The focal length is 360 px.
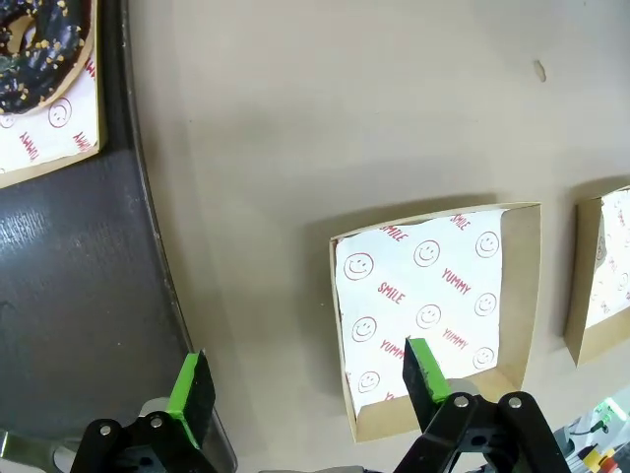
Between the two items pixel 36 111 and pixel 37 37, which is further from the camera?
pixel 36 111

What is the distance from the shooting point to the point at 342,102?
18.7 cm

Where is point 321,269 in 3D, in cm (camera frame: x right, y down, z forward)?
(0.4, 1.7, 20.8)

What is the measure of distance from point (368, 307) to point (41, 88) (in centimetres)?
22.7

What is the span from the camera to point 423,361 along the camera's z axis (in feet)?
0.38

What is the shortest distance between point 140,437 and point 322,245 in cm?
14.4

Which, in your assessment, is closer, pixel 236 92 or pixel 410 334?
pixel 236 92

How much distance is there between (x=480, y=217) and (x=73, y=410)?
33.1 cm

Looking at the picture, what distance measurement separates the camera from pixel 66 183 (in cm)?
17.5

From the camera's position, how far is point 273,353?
0.22 metres

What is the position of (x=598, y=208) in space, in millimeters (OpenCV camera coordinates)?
(197, -22, 189)

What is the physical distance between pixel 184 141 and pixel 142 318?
110 millimetres

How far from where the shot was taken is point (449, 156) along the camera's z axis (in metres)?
0.20

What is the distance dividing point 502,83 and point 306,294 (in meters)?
0.18

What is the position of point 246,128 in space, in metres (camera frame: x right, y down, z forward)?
(-0.037, -0.061, 0.184)

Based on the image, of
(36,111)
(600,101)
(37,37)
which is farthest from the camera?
(600,101)

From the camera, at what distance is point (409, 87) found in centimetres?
18.8

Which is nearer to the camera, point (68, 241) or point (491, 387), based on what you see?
point (68, 241)

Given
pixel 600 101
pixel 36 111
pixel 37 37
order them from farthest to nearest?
pixel 600 101, pixel 36 111, pixel 37 37

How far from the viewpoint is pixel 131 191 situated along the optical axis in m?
0.18

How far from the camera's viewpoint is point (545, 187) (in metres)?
0.21

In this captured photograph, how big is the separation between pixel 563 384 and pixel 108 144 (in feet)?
1.37

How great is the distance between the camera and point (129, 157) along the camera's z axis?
0.18 m
